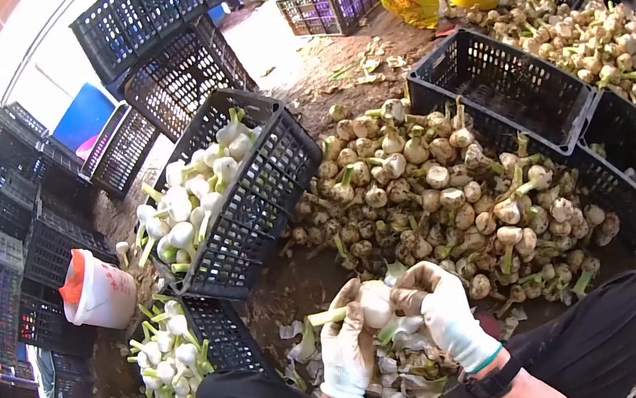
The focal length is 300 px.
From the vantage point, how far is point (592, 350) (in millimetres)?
209

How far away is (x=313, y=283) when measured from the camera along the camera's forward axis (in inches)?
31.47

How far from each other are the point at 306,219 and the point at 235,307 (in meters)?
0.34

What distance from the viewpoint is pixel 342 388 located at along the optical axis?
1.024 ft

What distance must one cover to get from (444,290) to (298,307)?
552 mm

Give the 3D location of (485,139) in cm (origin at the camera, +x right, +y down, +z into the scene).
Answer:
(40.4, -15.9, 64.4)

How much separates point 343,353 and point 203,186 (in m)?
0.49

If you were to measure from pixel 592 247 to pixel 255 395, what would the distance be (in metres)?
0.82

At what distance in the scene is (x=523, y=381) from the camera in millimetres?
233

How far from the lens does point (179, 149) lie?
2.355ft

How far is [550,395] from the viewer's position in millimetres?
204

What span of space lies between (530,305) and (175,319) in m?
0.85

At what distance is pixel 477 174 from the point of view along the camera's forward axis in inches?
23.20

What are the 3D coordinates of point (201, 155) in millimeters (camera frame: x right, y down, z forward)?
(-289, -110, 686)

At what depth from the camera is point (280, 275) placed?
2.669 feet

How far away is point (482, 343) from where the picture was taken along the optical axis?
27.1cm

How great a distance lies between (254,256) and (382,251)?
315 mm

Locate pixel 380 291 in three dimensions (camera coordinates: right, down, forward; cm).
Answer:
(7.6, 11.5, 35.3)
